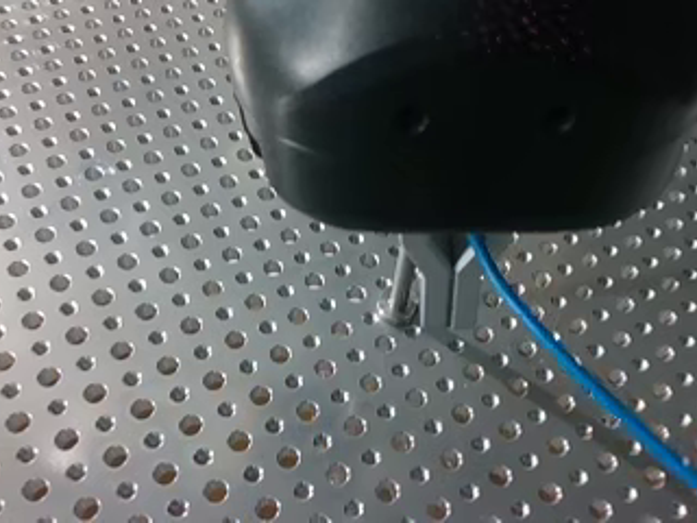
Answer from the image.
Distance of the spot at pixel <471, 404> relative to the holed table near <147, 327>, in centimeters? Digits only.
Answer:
14.0
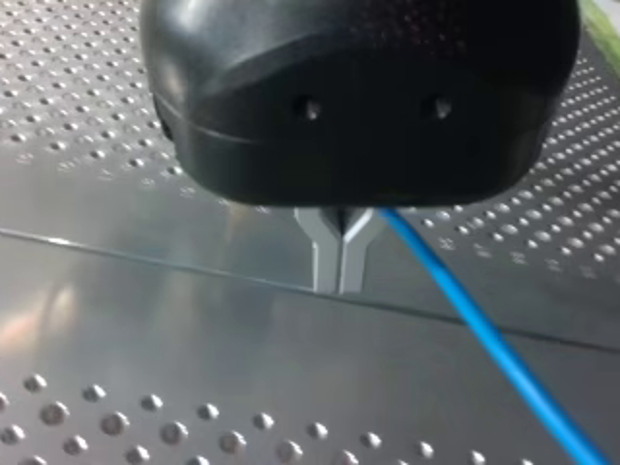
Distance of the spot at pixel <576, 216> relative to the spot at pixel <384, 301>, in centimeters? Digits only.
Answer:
16.7
